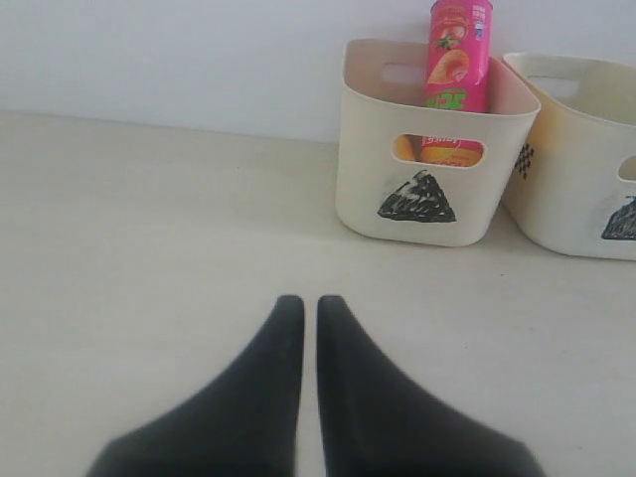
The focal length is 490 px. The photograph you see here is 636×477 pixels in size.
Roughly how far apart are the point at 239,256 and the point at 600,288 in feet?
1.094

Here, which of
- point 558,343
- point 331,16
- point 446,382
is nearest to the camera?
point 446,382

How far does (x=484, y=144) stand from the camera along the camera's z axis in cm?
41.4

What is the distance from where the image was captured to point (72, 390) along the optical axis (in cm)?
31.5

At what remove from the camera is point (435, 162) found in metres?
0.531

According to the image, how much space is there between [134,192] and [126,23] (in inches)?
9.19

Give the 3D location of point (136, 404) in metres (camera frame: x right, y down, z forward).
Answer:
(-0.113, 0.118, 0.311)

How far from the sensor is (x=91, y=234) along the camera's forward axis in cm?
45.5

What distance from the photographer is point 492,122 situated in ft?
1.307

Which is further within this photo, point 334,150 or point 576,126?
point 334,150

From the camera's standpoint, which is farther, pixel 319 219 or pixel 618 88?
pixel 618 88

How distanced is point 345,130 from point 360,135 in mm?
26

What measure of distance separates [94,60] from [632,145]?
2.000ft

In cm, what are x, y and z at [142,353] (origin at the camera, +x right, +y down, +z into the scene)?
(-12.1, 9.6, 34.5)

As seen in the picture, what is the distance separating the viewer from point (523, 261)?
48.2 cm

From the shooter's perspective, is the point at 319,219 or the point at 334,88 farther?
the point at 334,88

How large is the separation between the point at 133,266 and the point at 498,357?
305 millimetres

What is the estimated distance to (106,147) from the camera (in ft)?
1.989

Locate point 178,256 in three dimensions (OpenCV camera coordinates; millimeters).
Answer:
(-123, 36, 439)

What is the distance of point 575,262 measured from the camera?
48.8 centimetres

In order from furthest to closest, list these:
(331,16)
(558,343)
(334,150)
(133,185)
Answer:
(334,150) > (331,16) > (133,185) > (558,343)

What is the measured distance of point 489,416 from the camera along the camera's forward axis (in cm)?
32.8

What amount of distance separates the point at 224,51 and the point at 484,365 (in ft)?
1.562
